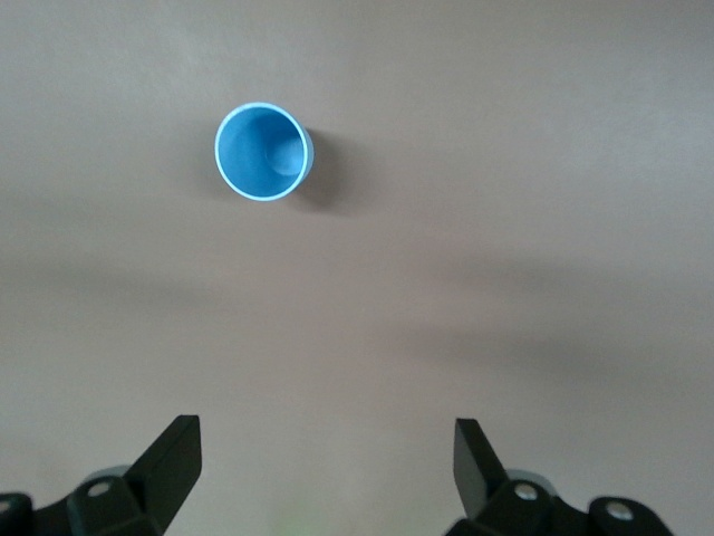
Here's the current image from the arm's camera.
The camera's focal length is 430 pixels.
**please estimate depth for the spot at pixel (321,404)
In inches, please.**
21.1 inches

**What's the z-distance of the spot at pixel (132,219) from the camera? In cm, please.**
48.5 centimetres

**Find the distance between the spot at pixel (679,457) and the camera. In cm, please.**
53.1 centimetres

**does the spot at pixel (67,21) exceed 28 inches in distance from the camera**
no

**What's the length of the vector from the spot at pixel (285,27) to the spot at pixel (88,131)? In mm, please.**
239 millimetres

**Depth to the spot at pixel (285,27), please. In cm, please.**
42.4 centimetres

